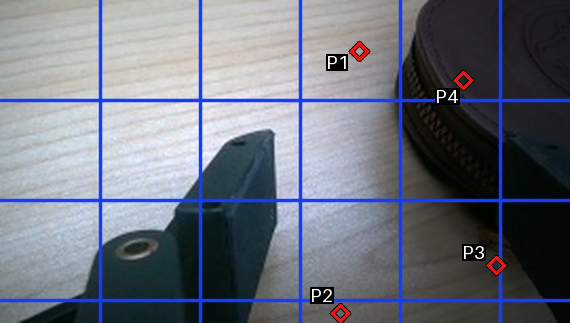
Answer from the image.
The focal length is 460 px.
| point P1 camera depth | 0.157m. |
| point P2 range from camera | 0.112m. |
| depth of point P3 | 0.120m. |
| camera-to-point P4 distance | 0.111m. |
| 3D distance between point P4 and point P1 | 0.053m. |
